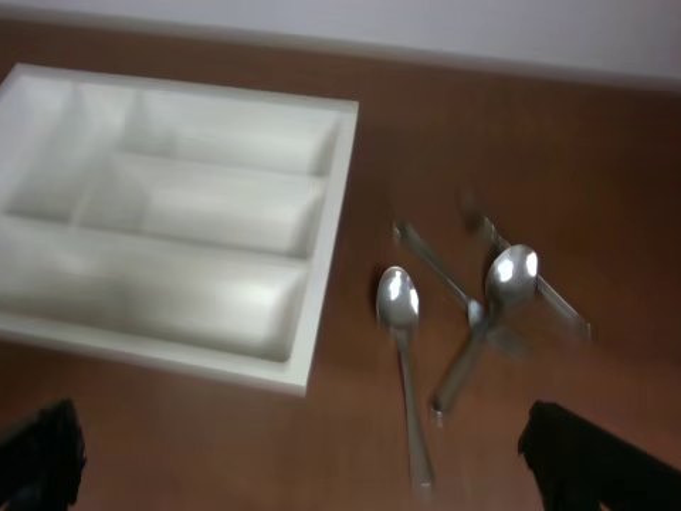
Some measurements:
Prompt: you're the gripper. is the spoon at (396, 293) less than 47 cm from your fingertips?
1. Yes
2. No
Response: 1.

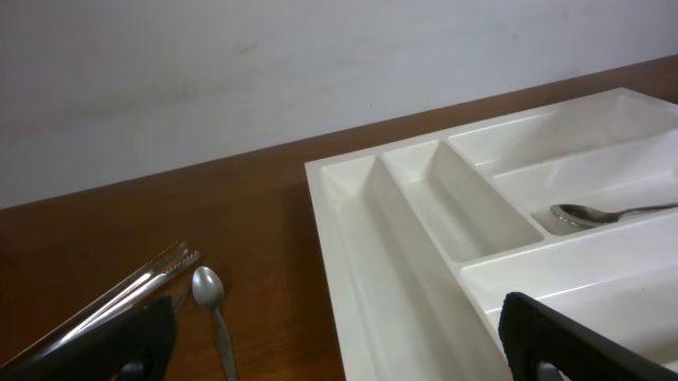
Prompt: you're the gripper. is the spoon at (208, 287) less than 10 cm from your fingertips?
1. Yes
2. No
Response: 2.

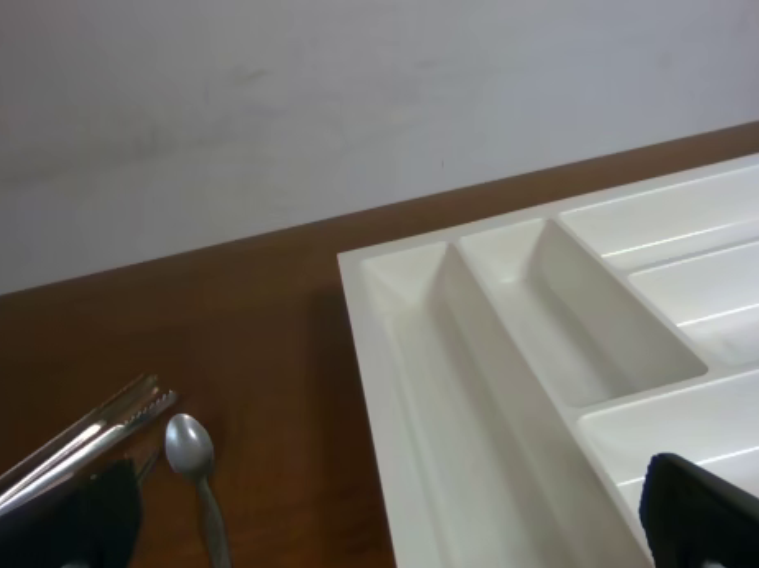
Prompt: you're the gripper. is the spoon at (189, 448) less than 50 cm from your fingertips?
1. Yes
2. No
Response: 1.

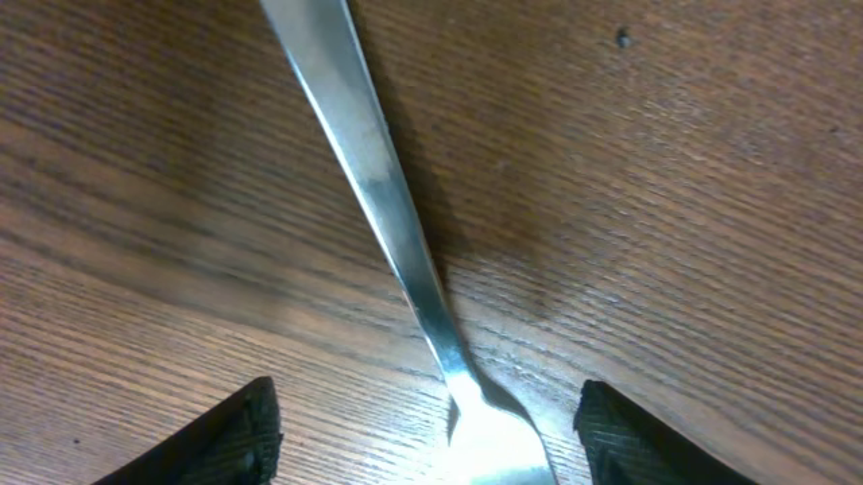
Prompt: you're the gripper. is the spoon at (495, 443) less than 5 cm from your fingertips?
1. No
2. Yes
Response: 2.

